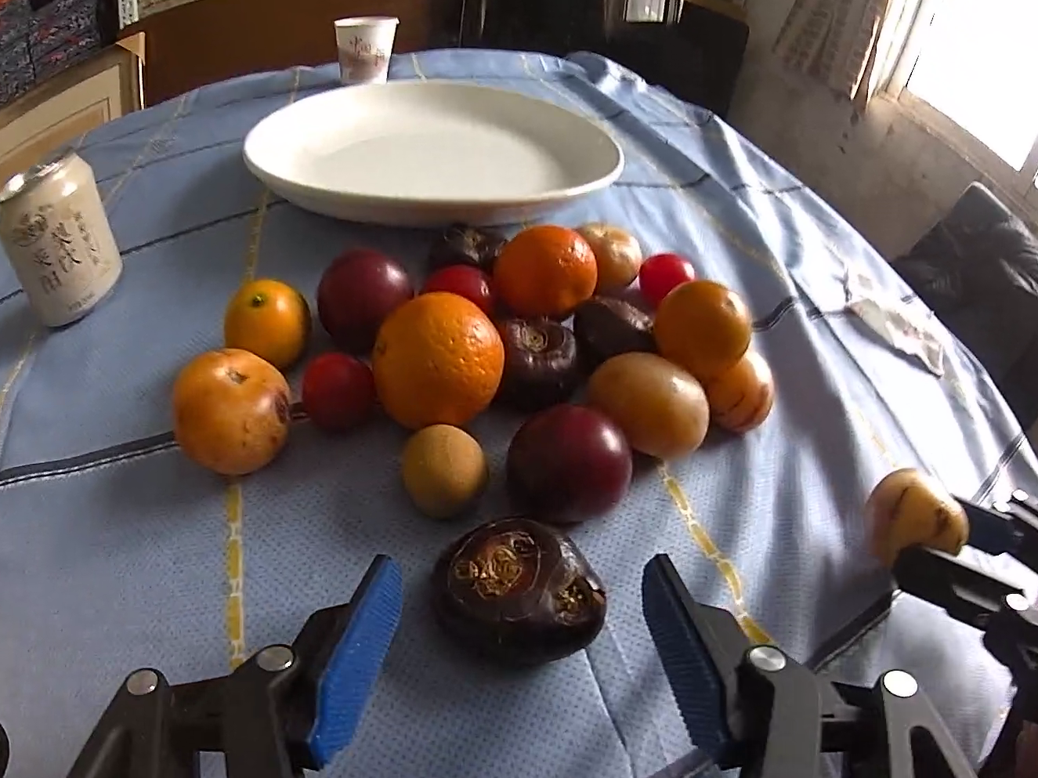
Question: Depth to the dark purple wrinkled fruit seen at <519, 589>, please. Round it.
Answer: 12 centimeters

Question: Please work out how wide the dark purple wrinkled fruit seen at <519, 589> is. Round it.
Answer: 4 centimeters

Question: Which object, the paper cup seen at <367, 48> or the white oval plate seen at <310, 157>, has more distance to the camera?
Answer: The paper cup

